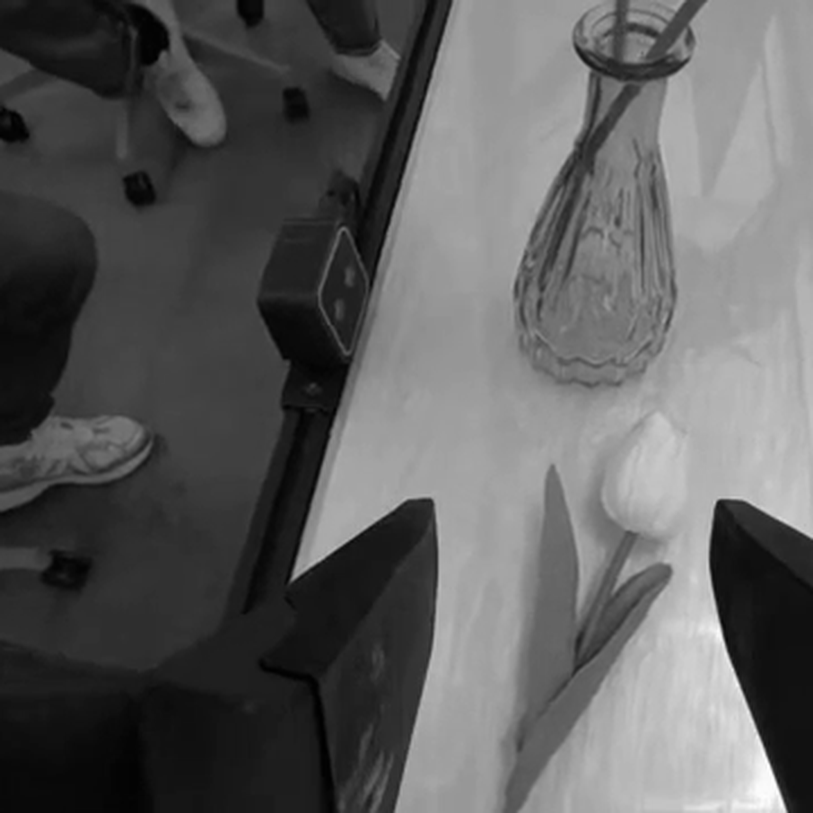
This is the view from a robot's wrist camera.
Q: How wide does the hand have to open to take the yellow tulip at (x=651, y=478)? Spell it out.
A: Three centimetres.
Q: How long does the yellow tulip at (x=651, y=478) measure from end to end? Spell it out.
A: Five centimetres.
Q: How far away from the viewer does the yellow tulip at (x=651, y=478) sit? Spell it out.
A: Twenty-seven centimetres.
